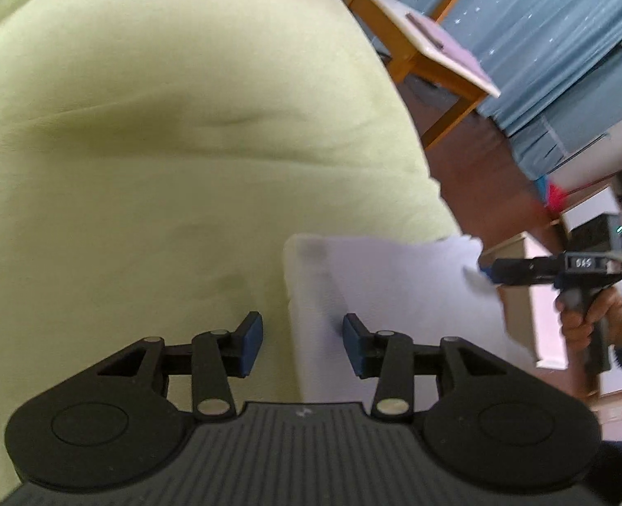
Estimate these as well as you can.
As far as I can tell, the spot at column 242, row 157 is 0.179 metres from the camera.
Seen from the camera, the spot at column 281, row 56 lies at a depth of 0.228 metres.
Comparing the spot at column 262, row 171 and the spot at column 101, row 239, the smaller distance from the camera belongs to the spot at column 101, row 239.
The range offset of the spot at column 204, row 158 beyond the spot at column 289, row 373 is 0.027 metres.
The distance between the camera and the spot at column 312, row 183 comes out to 0.197 metres.
The distance of the spot at column 281, row 56 from the spot at column 101, row 239 is about 0.213 metres.
